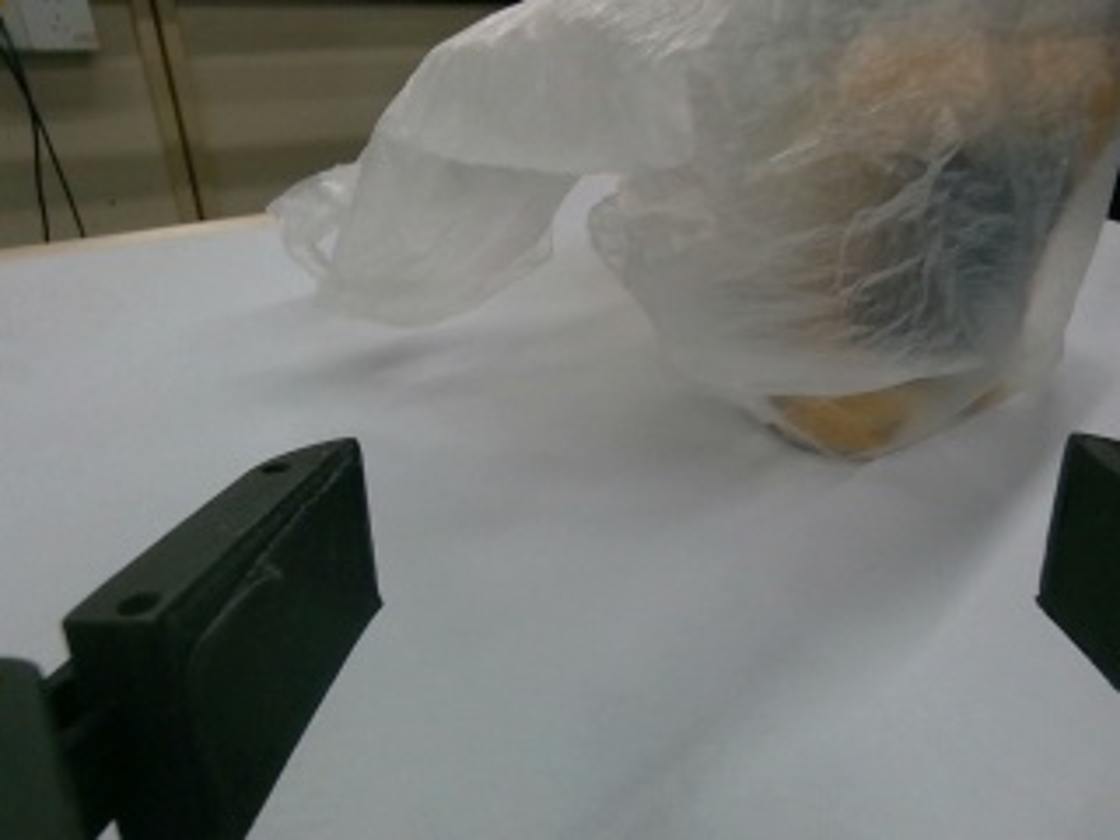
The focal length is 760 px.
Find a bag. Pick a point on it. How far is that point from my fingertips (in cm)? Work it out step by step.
Where the fingertips would meet: pixel (702, 463), depth ≈ 11.2 cm
Bag: pixel (803, 194), depth ≈ 16.9 cm
Ahead = object depth - fingertip depth = 16.9 - 11.2 = 5.7 cm
Right of the fingertips ≈ 2.8 cm
Down from the fingertips ≈ -5.7 cm
Total distance = √(ahead² + right² + down²) = √(5.7² + 2.8² + (-5.7)²) = 8.5 cm
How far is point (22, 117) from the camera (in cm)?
118.6
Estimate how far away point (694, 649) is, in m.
0.204
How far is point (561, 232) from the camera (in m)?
0.453
